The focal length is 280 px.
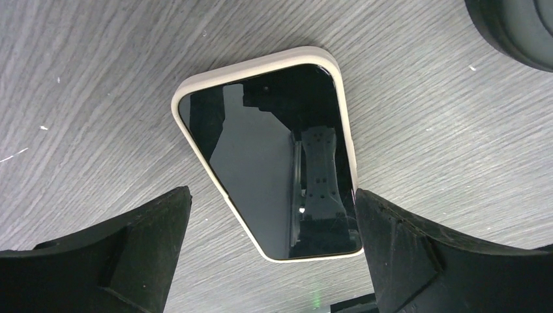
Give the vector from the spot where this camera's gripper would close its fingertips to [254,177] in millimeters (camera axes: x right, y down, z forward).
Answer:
(-9, -7, 3)

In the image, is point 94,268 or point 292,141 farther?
point 292,141

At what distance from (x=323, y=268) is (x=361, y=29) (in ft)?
0.65

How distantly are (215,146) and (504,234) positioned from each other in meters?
0.21

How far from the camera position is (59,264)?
5.9cm

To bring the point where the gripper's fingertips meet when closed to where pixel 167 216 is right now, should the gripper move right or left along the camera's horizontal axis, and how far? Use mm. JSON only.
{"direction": "left", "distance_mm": 42}

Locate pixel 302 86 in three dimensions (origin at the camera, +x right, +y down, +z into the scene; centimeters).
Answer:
(1.0, -2.9, 11.5)

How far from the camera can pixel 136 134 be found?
15.0 cm

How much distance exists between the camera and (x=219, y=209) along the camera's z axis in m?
0.19

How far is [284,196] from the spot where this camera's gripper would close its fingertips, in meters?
0.01

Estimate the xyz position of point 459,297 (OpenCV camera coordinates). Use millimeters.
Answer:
(42, 32, 64)

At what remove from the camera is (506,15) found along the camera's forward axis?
0.09 metres

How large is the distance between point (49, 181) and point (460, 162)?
0.813 feet

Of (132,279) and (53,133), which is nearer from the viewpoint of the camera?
(132,279)

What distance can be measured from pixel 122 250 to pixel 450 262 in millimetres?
89

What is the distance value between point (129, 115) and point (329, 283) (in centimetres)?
22.1

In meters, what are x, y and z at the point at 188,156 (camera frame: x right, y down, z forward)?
(-0.050, 0.000, 0.159)

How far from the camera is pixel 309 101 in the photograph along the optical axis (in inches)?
4.70

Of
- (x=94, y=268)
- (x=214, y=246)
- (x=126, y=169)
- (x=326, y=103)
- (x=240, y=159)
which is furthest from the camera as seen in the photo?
(x=214, y=246)

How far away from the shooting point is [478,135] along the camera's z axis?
140 mm

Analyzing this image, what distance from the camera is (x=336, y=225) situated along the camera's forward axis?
0.18 meters

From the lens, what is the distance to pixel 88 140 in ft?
0.51

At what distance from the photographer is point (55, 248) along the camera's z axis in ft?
0.22

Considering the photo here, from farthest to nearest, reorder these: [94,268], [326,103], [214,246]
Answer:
1. [214,246]
2. [326,103]
3. [94,268]

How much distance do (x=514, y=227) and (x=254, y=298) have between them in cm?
23.4

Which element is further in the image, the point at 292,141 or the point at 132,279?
the point at 292,141

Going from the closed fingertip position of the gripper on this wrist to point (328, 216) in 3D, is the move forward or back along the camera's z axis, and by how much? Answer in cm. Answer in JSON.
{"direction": "forward", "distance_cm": 2.3}
